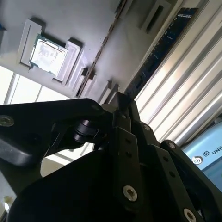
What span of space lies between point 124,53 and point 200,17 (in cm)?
9.8

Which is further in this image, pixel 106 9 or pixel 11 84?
pixel 11 84

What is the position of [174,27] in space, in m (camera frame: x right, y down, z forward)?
(0.048, -0.062, 0.135)

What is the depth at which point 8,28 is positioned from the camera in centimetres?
21.5

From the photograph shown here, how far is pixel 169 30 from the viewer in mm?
138

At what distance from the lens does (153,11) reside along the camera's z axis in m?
0.191

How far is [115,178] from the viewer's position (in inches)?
2.56

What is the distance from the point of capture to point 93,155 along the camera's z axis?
84 millimetres

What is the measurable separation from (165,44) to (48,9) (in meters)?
0.144

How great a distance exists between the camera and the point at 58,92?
0.254m

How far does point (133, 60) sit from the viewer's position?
0.228 metres

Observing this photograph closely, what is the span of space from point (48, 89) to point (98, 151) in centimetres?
19.8

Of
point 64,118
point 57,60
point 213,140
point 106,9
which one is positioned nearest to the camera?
point 64,118

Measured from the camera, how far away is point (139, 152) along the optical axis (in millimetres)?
105

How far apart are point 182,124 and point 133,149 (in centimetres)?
22.0

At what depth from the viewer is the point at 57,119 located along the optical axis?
3.51 inches

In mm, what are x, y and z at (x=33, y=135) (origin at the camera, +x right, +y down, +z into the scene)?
(-31, 10, 74)

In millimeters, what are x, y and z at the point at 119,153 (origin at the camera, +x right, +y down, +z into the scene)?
(4, 18, 78)

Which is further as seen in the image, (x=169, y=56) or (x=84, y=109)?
(x=169, y=56)

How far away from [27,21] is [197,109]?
252mm

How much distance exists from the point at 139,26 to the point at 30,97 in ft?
0.585

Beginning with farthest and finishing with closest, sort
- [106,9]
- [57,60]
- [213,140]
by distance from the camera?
[213,140]
[57,60]
[106,9]

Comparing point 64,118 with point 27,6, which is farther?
point 27,6
